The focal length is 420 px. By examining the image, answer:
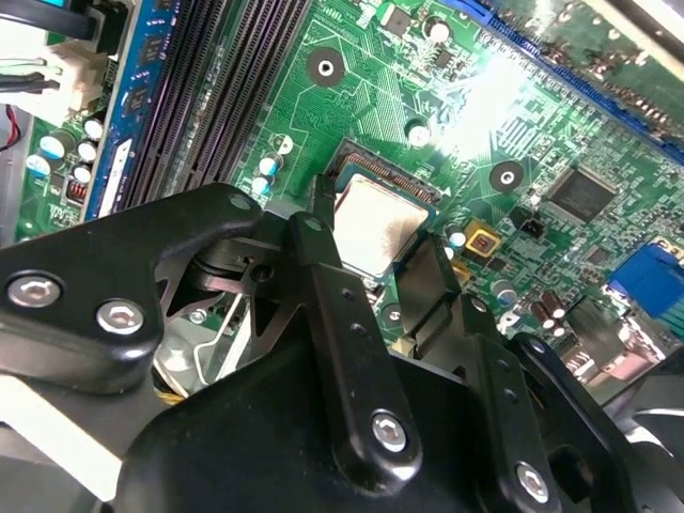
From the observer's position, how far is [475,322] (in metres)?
0.115

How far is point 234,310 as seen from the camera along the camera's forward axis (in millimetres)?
179

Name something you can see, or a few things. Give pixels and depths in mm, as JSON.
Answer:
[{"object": "circuit board", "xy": [471, 127], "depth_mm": 145}]

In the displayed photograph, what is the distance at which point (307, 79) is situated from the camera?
0.137m

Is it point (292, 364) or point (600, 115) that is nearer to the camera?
point (292, 364)

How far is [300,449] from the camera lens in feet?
0.201

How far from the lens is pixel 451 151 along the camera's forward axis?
0.490ft

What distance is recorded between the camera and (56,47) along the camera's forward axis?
0.386 ft

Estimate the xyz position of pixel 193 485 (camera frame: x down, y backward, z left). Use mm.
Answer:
(28, -51, 18)

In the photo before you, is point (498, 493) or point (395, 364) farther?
point (395, 364)

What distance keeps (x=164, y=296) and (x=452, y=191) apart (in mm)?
109

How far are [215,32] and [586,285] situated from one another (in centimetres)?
17.3

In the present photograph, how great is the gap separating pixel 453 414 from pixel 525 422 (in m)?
0.013

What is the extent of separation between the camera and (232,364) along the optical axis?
18.3 centimetres

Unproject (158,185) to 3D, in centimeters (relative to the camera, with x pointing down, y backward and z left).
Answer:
(-2.5, -15.0, 6.5)

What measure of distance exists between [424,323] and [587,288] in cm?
9.2

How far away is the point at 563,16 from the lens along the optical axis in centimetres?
7.7

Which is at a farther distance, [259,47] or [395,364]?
[259,47]
